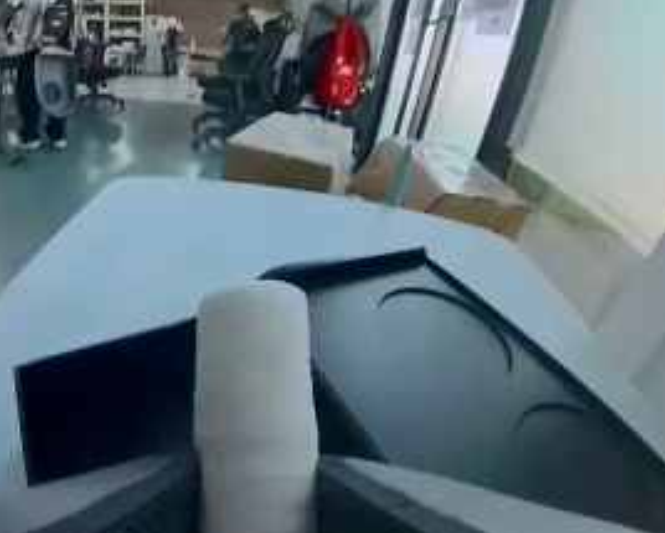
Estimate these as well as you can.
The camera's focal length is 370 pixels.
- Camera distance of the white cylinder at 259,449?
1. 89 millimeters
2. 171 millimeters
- 1.
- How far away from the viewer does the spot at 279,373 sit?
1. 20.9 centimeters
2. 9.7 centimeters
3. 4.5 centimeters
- 2.
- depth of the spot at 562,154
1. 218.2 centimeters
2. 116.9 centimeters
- 2.
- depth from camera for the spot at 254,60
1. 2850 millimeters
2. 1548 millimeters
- 1.
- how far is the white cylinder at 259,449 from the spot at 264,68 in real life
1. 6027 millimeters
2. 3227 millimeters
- 2.
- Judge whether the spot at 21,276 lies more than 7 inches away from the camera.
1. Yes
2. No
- 1.
